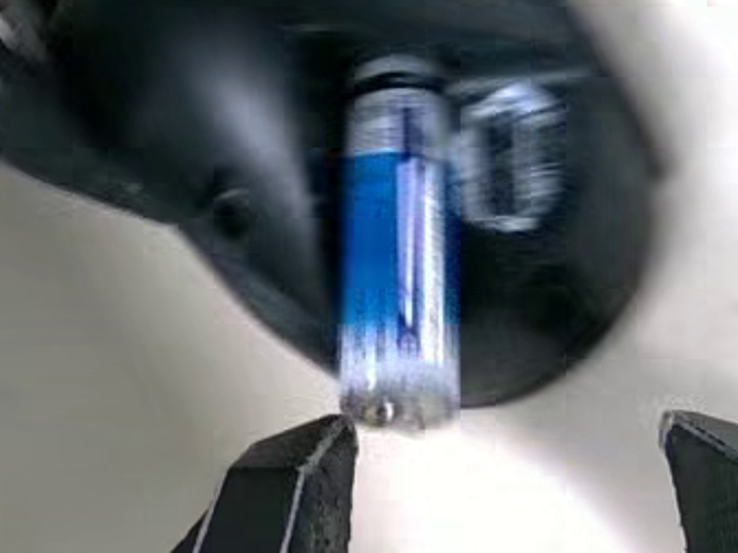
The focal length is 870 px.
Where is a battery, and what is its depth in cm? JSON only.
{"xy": [397, 351], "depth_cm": 10.4}
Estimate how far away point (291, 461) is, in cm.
7.9
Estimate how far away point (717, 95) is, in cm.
11.9
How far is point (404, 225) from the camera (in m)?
0.10
